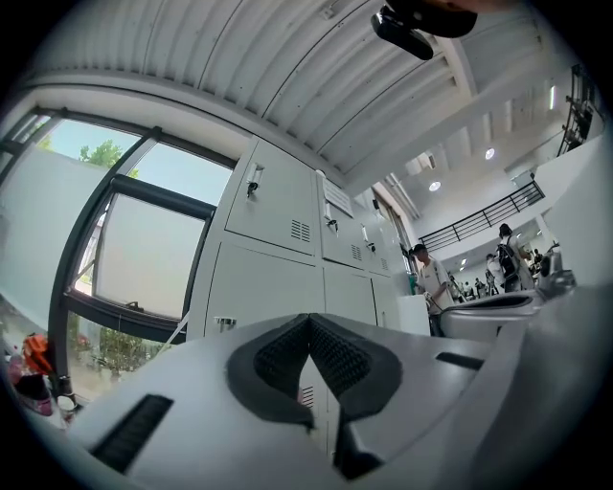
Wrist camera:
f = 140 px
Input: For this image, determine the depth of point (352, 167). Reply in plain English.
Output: Measured from the camera, point (352, 167) is 1.68 m away.
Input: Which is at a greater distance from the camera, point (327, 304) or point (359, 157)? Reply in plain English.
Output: Of point (327, 304) and point (359, 157), the one with the larger depth is point (359, 157).
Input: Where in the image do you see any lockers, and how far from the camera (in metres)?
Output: (279, 250), 0.36 m
